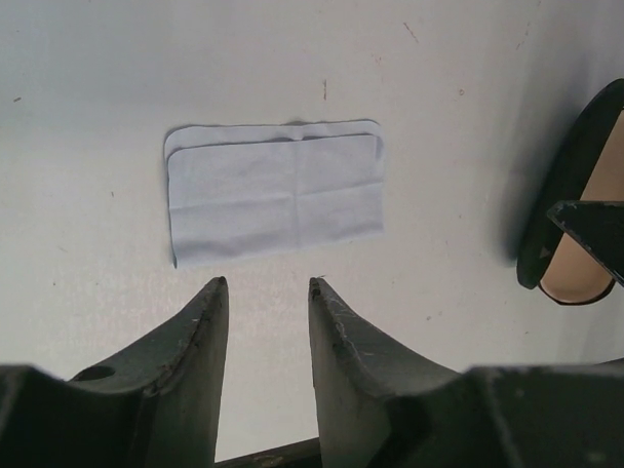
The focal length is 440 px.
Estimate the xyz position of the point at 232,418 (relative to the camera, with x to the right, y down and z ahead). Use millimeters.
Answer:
(-51, 118, 278)

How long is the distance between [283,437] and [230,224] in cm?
16.2

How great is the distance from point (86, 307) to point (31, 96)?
0.337 ft

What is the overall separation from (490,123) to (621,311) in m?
0.308

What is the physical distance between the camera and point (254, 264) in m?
0.256

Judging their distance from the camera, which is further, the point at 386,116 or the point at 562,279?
the point at 562,279

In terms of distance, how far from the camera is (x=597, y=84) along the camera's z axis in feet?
1.210

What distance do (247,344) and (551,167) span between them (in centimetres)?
26.9

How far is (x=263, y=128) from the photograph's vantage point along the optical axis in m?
0.237

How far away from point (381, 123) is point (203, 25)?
0.394 ft

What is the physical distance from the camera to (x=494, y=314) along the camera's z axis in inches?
15.14

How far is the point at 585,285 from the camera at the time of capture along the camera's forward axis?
1.235 feet

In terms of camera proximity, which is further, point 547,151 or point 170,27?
point 547,151

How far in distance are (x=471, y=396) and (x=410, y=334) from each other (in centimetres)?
31.5

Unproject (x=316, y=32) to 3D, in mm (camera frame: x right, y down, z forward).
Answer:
(2, -108, 238)

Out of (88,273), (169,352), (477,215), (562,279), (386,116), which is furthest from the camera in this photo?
(562,279)

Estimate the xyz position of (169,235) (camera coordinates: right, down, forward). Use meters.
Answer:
(-0.075, 0.001, 0.226)

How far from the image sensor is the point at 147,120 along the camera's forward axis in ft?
0.675

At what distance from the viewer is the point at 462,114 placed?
1.003 feet

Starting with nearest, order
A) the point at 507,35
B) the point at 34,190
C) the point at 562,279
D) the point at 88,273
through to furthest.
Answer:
the point at 34,190 < the point at 88,273 < the point at 507,35 < the point at 562,279

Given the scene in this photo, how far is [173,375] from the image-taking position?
0.228ft

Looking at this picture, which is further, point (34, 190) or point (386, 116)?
point (386, 116)

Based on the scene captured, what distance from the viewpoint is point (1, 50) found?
0.170 meters
